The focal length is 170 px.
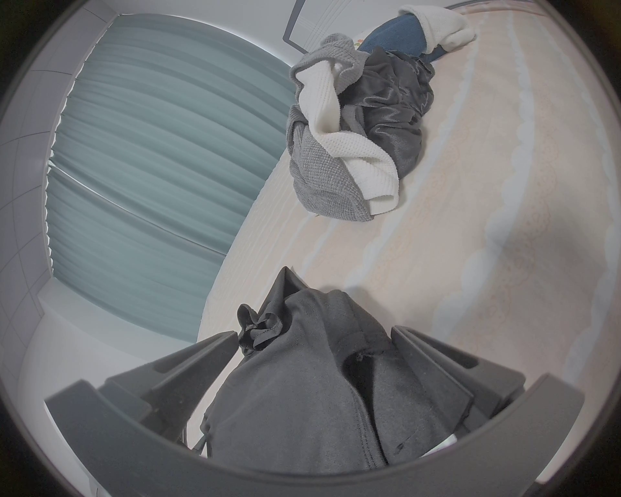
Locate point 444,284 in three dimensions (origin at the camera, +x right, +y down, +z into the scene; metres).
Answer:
(0.080, 0.021, 0.082)

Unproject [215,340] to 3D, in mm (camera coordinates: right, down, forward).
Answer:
(-48, 46, 72)

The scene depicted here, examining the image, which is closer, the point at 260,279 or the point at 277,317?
the point at 277,317

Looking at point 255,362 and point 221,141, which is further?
point 221,141

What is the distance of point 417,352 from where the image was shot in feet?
0.203

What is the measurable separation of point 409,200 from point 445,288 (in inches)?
3.04

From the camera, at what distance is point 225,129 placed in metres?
1.040

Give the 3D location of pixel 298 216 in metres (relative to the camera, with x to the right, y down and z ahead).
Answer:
(-0.021, -0.058, 0.300)

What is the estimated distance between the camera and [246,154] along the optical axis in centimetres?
117.9

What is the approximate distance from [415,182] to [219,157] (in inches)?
56.59

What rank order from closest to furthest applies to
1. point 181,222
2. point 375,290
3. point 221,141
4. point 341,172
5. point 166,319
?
point 375,290
point 341,172
point 221,141
point 181,222
point 166,319

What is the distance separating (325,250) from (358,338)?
0.118m

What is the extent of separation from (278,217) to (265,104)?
1268 mm

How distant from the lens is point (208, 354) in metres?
0.060

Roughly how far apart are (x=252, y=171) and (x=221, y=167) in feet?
0.841

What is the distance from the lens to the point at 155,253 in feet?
4.045

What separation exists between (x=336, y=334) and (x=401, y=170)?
5.66 inches

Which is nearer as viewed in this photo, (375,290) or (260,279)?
(375,290)

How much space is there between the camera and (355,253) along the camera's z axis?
0.153 m

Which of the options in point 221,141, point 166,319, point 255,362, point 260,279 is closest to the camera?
point 255,362

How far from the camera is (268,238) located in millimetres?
396

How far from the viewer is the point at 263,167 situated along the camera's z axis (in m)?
1.262

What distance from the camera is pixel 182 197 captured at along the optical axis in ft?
3.768
